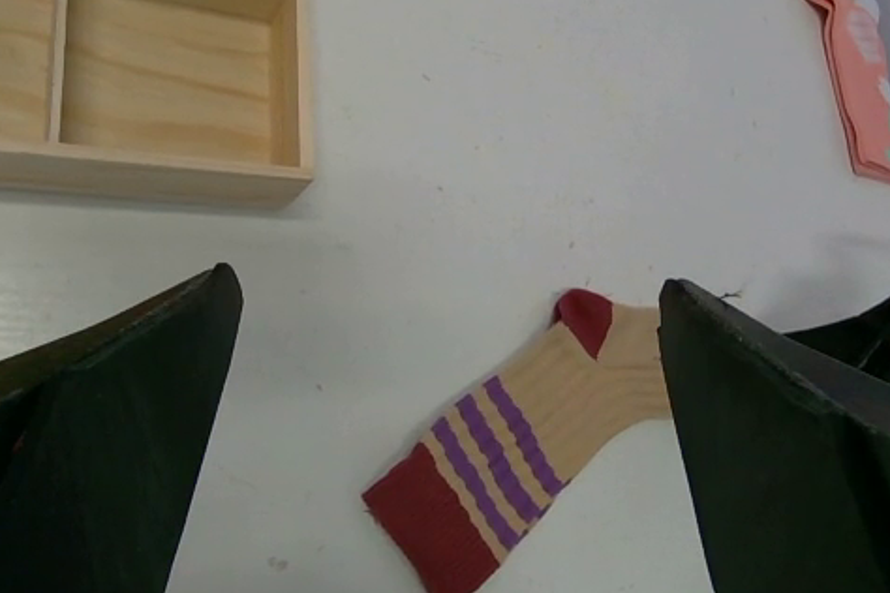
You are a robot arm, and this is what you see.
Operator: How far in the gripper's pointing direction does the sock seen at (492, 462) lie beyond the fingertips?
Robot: Close to 7.0 cm.
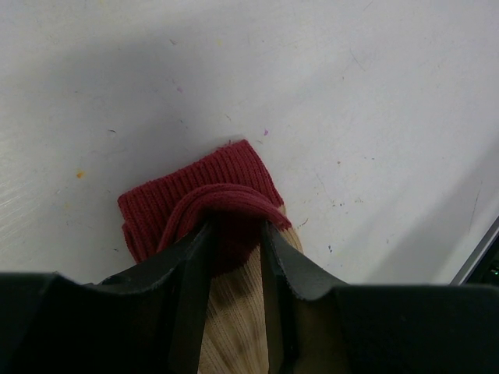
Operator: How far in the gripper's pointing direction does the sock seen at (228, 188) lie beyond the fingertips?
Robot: Close to 1.2 cm.
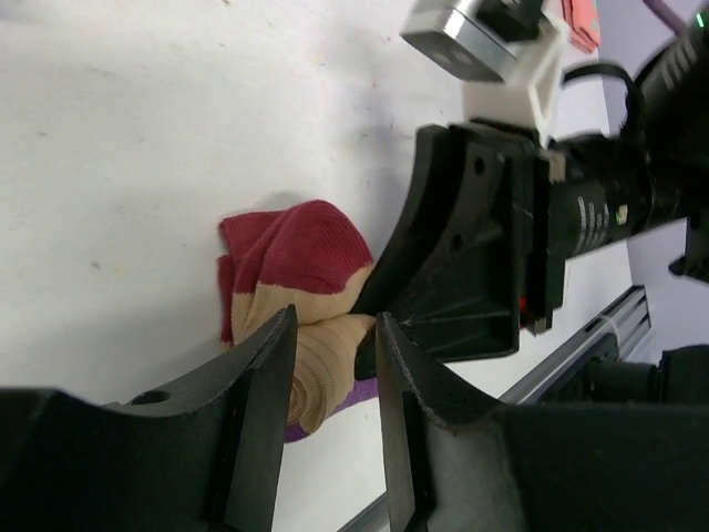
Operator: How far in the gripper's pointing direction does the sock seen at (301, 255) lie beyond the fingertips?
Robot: Close to 5.3 cm.
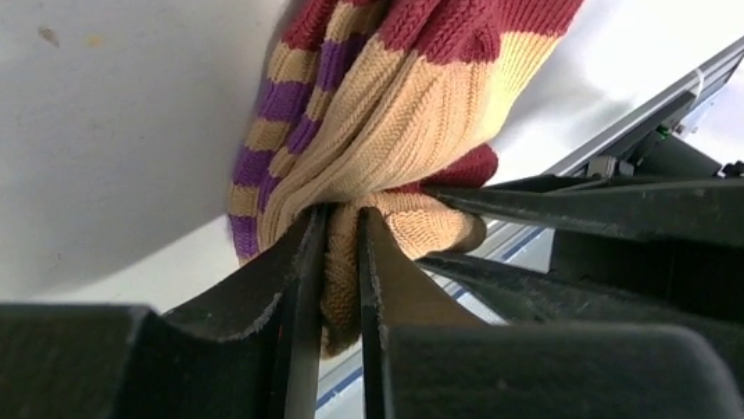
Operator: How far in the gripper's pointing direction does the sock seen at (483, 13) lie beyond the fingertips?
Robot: Close to 1.9 cm.
